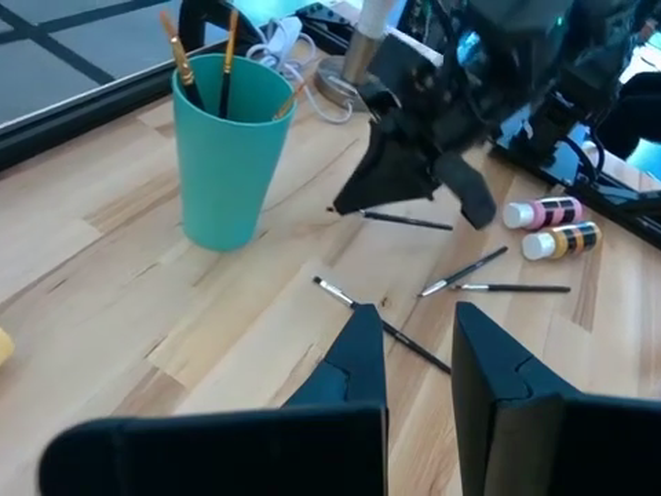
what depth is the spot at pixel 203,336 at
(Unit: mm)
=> 318 mm
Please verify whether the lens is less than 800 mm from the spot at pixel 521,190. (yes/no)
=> yes
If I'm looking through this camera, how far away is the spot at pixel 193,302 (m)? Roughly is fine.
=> 0.33 m
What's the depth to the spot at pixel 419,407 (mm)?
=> 323 mm
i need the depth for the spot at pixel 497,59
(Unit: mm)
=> 294 mm
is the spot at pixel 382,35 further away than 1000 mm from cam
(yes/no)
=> no
